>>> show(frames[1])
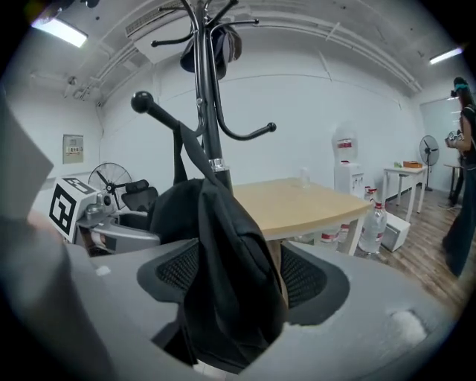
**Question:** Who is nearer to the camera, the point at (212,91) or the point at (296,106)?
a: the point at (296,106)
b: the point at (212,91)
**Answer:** b

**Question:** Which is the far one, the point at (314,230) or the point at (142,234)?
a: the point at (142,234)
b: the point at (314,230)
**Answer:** b

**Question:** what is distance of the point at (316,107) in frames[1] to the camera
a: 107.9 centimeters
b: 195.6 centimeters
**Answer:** a

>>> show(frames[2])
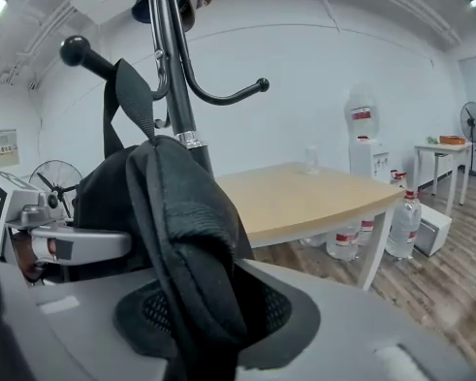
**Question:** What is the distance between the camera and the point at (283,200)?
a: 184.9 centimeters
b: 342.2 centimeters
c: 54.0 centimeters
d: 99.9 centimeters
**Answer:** c

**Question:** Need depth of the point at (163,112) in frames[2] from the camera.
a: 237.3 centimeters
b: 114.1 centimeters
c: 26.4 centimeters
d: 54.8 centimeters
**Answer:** b

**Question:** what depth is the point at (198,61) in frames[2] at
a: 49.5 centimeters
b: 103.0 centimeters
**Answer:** b

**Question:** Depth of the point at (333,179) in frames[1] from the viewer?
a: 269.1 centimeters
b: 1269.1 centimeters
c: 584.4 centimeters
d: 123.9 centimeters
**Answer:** d

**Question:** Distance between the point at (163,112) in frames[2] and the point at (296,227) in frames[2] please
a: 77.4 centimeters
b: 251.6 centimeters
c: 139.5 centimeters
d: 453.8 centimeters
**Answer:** c

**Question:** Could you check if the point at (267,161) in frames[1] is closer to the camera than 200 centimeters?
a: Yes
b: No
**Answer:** a

